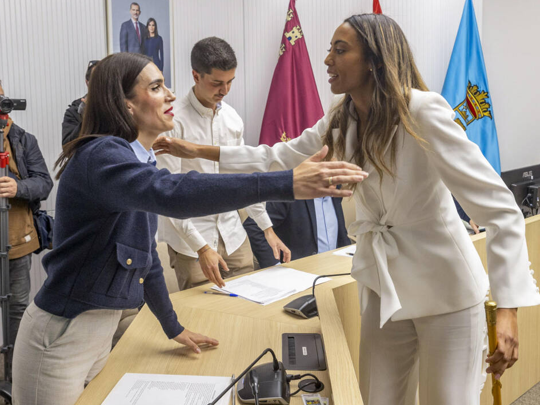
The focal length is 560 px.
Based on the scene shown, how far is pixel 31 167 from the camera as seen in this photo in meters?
3.03

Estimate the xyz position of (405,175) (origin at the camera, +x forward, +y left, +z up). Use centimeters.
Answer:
(144, -35, 7)

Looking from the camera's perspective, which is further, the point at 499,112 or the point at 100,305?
the point at 499,112

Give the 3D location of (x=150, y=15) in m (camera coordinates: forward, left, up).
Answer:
(3.81, 0.82, 1.28)

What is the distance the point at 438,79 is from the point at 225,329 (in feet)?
12.3

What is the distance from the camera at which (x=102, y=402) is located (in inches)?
49.8

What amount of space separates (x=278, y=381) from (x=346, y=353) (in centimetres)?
18

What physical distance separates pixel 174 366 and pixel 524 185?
2.59m

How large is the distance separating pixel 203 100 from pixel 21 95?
57.5 inches

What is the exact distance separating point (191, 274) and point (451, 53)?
3239 millimetres

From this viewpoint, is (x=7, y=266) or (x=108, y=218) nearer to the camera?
(x=108, y=218)

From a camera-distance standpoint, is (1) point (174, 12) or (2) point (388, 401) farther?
(1) point (174, 12)

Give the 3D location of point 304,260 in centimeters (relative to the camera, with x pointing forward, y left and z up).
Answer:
(253, -16, -26)

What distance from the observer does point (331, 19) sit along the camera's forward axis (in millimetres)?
4561

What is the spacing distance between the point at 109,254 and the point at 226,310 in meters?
0.66

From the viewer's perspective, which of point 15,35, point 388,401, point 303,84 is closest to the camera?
point 388,401

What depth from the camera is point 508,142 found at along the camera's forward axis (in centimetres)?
503

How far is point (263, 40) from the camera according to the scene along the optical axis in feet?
14.5

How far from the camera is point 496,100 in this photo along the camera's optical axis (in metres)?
4.98

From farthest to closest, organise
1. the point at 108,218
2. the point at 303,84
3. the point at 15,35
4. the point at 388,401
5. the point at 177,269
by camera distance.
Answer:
the point at 303,84 → the point at 15,35 → the point at 177,269 → the point at 388,401 → the point at 108,218

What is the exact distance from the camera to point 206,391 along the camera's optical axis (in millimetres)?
1296

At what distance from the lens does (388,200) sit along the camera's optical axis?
1497 mm

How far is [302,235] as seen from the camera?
11.3 feet
